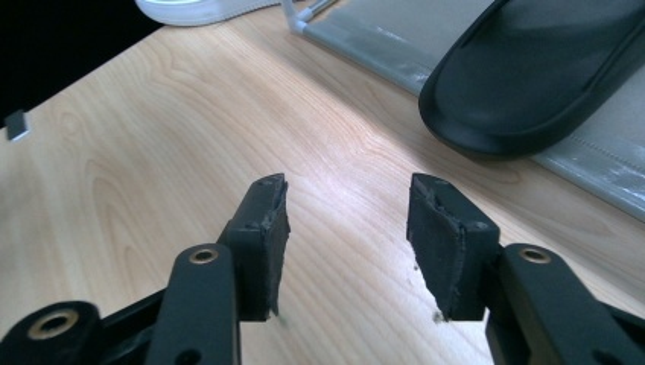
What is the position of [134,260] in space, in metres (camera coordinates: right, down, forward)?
(-0.133, 0.056, 0.234)

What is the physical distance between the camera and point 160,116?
12.37 inches

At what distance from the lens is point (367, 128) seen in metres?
0.250

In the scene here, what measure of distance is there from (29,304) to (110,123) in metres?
0.171

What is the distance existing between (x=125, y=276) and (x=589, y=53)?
329 millimetres

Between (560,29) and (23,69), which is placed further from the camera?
(23,69)

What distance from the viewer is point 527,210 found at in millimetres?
192

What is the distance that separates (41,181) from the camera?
303 millimetres

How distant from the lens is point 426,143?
23.1 centimetres

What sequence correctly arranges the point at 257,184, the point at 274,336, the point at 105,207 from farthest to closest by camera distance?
the point at 105,207 → the point at 274,336 → the point at 257,184

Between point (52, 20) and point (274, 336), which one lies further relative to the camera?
point (52, 20)

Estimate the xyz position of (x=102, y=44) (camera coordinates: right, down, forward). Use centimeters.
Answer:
(-28.2, -17.7, 42.3)

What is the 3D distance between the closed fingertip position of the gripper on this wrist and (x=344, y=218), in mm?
104

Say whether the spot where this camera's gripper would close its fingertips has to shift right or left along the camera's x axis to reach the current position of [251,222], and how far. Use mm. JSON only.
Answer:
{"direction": "left", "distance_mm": 25}

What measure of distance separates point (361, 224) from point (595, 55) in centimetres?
16.9

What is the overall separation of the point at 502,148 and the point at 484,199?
0.037 m

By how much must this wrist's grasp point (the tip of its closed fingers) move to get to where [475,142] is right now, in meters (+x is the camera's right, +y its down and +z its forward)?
(0.076, -0.029, 0.070)

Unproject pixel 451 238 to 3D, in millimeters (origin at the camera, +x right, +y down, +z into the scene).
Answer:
(30, 13, 76)

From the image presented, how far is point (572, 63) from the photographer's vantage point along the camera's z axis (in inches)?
7.64

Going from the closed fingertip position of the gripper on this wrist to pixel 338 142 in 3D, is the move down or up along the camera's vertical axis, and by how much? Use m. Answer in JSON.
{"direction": "up", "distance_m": 0.037}

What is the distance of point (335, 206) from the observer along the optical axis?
221 mm

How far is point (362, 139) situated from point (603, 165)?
0.478 ft

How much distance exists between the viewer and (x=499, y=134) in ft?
0.586

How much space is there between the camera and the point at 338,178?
0.761 feet

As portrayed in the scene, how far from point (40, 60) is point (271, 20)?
29.4 centimetres

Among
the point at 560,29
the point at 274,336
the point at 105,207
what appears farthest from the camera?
the point at 105,207

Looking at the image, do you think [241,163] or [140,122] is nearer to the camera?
[241,163]
